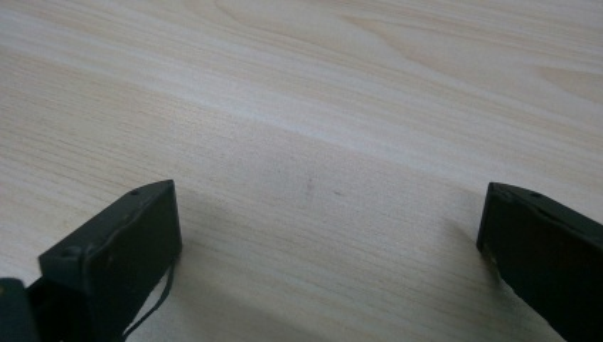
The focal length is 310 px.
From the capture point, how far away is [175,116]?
12.0 cm

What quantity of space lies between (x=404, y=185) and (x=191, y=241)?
0.07 meters

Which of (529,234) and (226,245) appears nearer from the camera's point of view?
(529,234)

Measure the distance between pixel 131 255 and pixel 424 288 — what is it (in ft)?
0.26

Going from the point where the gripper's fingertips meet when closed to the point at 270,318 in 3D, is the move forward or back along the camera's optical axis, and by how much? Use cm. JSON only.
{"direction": "back", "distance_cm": 2.4}

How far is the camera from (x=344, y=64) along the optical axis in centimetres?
13.2

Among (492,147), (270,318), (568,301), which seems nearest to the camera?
(568,301)

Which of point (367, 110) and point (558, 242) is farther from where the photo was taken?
point (367, 110)

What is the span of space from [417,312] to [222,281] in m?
0.06

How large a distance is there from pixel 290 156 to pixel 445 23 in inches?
3.96

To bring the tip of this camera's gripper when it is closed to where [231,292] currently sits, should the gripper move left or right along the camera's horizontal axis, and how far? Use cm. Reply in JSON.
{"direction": "left", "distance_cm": 3.0}

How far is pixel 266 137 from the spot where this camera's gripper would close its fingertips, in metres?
0.03

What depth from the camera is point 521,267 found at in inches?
2.83

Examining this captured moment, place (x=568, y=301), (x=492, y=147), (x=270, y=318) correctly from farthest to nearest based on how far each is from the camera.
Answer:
(x=492, y=147)
(x=270, y=318)
(x=568, y=301)

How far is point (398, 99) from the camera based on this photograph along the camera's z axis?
124 mm

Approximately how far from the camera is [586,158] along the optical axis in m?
0.11

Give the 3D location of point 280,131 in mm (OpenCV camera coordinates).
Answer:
(-8, -15, 116)

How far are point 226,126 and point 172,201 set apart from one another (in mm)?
46

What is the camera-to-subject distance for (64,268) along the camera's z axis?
0.167 feet

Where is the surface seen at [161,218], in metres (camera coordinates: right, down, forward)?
(-0.033, 0.011, 0.073)

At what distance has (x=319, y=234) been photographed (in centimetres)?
9.9

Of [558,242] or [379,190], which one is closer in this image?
[558,242]

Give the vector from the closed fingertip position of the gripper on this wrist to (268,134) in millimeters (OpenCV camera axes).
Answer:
(-21, -20, 4)

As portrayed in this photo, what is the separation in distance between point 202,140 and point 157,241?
0.168 ft

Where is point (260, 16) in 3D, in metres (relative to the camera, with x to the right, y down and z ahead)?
(-0.019, -0.073, 0.146)

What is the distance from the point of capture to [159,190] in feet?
0.24

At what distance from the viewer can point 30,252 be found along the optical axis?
96 millimetres
